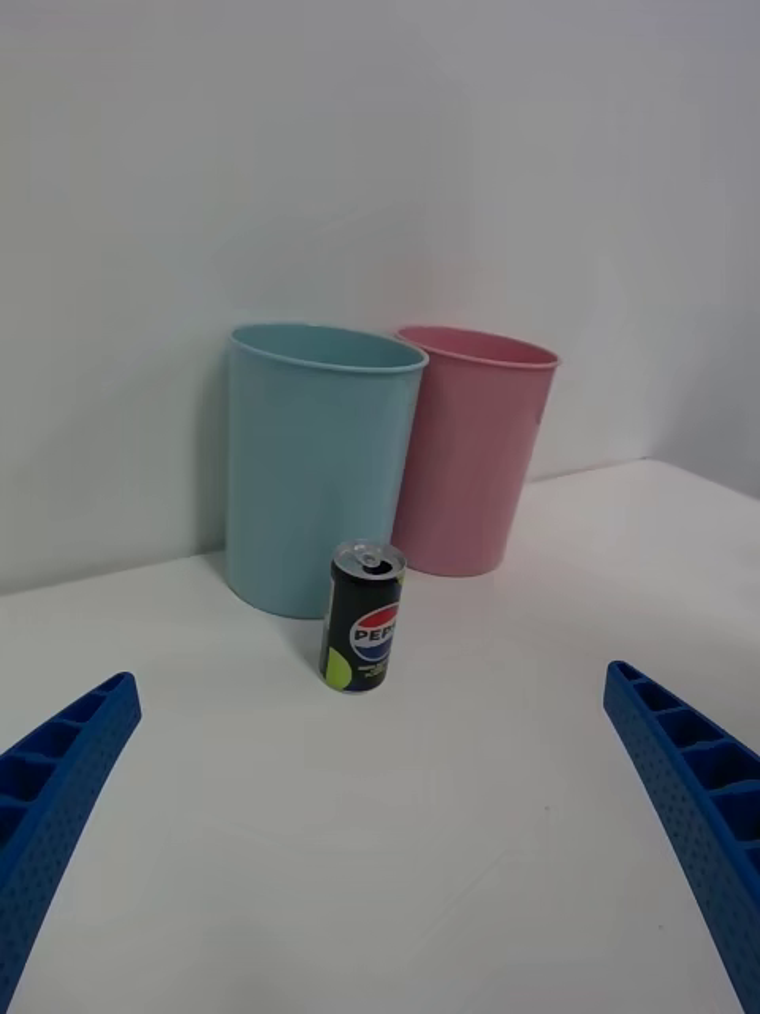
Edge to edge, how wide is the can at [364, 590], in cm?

4.9 centimetres

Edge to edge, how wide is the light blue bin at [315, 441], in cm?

14.1 centimetres

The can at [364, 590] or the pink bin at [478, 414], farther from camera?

the pink bin

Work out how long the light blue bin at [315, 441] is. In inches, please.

10.4 inches

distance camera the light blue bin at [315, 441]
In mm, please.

468 millimetres

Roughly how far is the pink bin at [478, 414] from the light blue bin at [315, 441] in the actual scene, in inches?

6.6 inches

